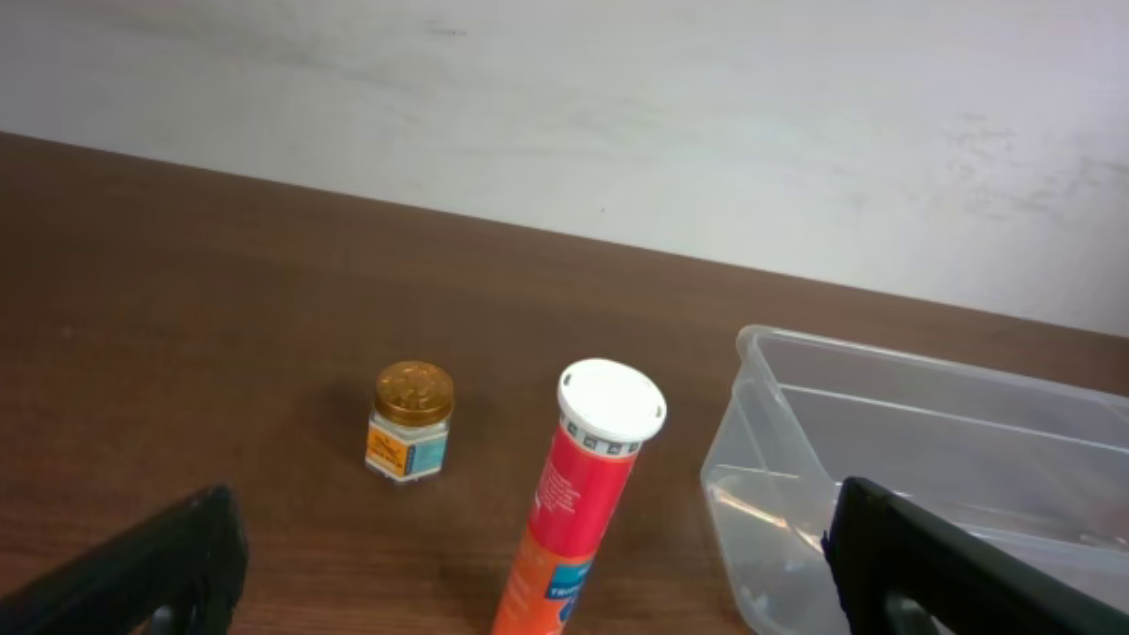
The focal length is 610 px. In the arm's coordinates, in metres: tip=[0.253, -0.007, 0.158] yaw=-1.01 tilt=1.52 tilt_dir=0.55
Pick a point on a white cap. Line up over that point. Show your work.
White cap: pixel (609, 399)
Going straight down, the gripper lands: below the image
Gap right in the image ≈ 0.030 m
Gap up in the image ≈ 0.077 m
Image right, in the arm's axes = (cos(yaw), sin(yaw)) = (cos(-1.01), sin(-1.01)) = (0.532, -0.847)
Image up, in the arm's axes = (-sin(yaw), cos(yaw)) = (0.847, 0.532)
Move = gap right * image right + gap up * image up = 0.030 * (0.532, -0.847) + 0.077 * (0.847, 0.532) = (0.081, 0.016) m
Goal = tip + move = (0.253, -0.007) + (0.081, 0.016) = (0.334, 0.009) m
Length of the move = sqrt(0.081^2 + 0.016^2) = 0.083 m
Lined up to begin with (within 0.02 m)? 0.083 >= 0.02, so no
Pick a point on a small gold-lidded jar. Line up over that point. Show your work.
Small gold-lidded jar: pixel (414, 384)
Going straight down, the gripper lands: below the image
Gap right in the image ≈ -0.037 m
Gap up in the image ≈ 0.174 m
Image right, in the arm's axes = (cos(yaw), sin(yaw)) = (cos(-1.01), sin(-1.01)) = (0.532, -0.847)
Image up, in the arm's axes = (-sin(yaw), cos(yaw)) = (0.847, 0.532)
Move = gap right * image right + gap up * image up = -0.037 * (0.532, -0.847) + 0.174 * (0.847, 0.532) = (0.128, 0.124) m
Goal = tip + move = (0.253, -0.007) + (0.128, 0.124) = (0.381, 0.117) m
Length of the move = sqrt(0.128^2 + 0.124^2) = 0.178 m
Lined up to begin with (within 0.02 m)? 0.178 >= 0.02, so no
